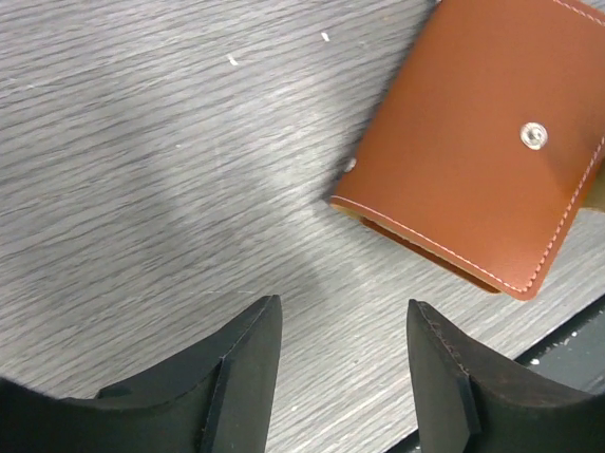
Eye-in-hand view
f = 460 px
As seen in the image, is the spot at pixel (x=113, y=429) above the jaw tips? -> No
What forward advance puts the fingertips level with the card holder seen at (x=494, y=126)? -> Approx. 5.2 cm
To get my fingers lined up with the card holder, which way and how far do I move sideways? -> 5.3 cm right
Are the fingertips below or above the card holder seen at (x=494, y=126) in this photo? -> Below
